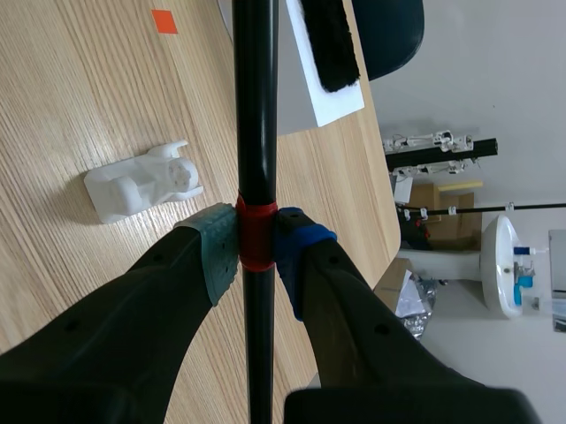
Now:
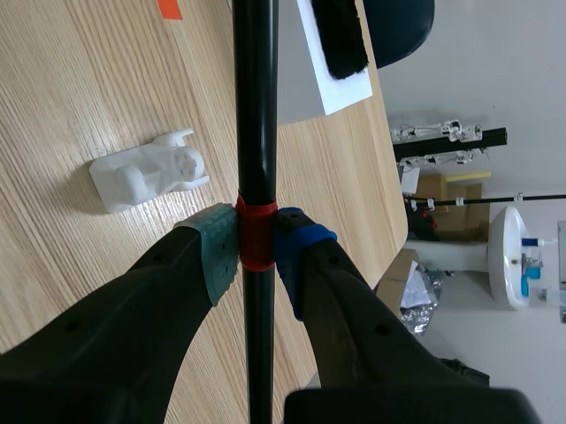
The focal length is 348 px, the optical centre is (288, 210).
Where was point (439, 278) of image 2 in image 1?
[432, 287]
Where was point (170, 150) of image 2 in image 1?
[164, 161]
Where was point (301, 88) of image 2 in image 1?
[294, 101]
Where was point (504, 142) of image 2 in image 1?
[495, 152]
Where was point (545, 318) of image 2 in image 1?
[538, 326]
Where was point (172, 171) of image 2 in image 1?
[166, 182]
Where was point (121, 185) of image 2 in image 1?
[116, 196]
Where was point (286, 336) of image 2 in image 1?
[279, 347]
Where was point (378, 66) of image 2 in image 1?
[370, 78]
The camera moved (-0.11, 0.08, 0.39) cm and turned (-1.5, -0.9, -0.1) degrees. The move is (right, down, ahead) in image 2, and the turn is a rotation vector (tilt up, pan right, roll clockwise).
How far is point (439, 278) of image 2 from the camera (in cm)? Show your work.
Same point in image 1: (432, 287)
Lens distortion: small
Corrected for the turn = (432, 287) rotated by (1.5, 0.9, 0.1) degrees = (438, 278)
Shift in x = 438 − 439 = -1 px, too small to triangulate
Depth ≈ 233.5 cm
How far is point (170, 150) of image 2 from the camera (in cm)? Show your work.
Same point in image 1: (164, 161)
Lens distortion: small
Corrected for the turn = (164, 161) rotated by (1.5, 0.9, 0.1) degrees = (170, 152)
Shift in y = 152 − 150 = 2 px, too small to triangulate
Depth ≈ 25.1 cm
